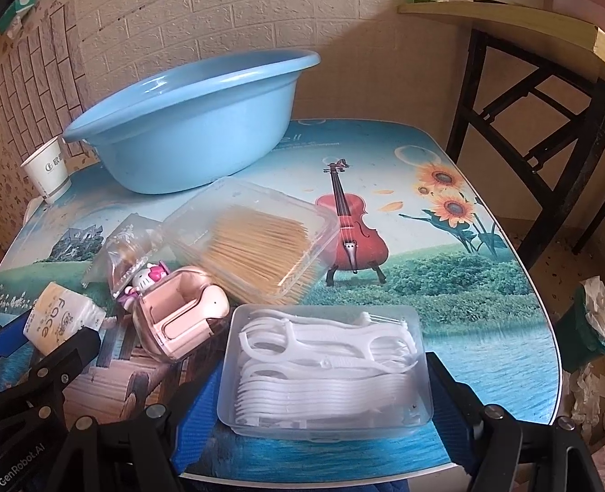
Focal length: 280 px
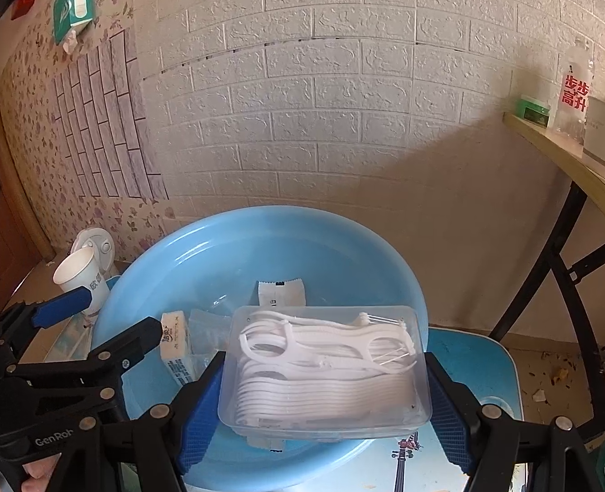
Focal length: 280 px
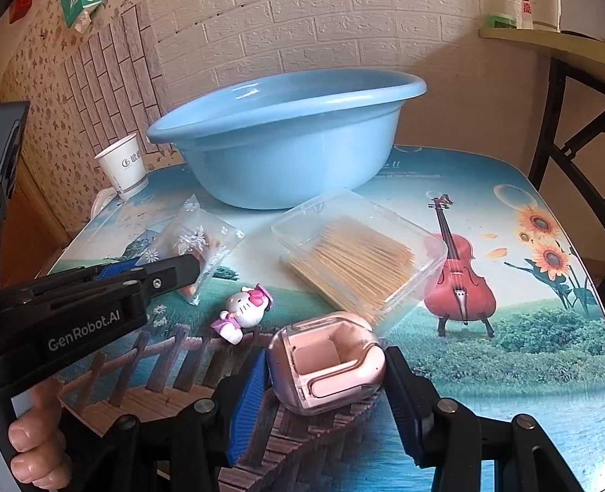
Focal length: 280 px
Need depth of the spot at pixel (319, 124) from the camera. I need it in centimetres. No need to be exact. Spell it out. Sixteen centimetres
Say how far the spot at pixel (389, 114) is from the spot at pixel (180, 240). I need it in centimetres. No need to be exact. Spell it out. Seventeen centimetres
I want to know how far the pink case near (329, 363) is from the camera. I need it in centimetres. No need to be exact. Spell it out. Ten centimetres
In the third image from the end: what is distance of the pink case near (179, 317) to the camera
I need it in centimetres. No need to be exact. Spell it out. Eleven centimetres
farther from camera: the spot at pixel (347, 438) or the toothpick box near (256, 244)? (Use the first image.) The toothpick box near (256, 244)
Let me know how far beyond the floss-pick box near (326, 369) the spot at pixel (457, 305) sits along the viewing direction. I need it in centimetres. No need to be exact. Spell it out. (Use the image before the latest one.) Sixty-three centimetres
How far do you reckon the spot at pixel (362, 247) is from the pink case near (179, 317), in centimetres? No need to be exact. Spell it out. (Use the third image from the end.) Eleven centimetres
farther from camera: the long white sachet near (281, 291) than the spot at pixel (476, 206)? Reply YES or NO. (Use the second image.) NO
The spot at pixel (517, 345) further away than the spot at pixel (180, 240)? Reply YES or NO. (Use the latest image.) NO
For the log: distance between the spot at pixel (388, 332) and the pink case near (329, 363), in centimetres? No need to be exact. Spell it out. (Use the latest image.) Four centimetres
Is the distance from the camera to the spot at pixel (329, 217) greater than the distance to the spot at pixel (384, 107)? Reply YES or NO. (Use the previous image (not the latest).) NO
